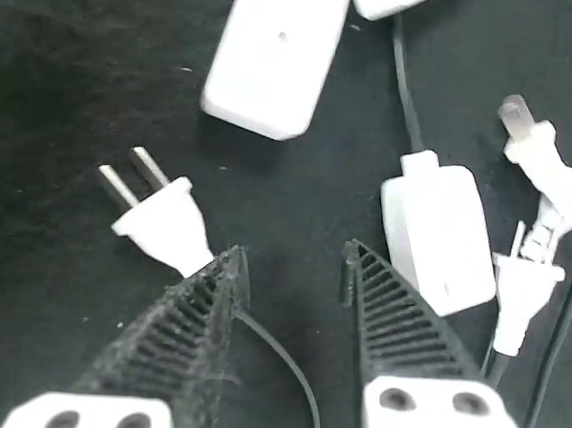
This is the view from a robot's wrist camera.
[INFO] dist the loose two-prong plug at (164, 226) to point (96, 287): 29 mm.
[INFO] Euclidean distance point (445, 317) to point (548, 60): 107 mm.
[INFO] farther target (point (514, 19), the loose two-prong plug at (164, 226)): Point (514, 19).
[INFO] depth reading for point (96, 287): 135 mm.
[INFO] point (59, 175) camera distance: 127 mm.
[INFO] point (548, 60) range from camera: 166 mm.
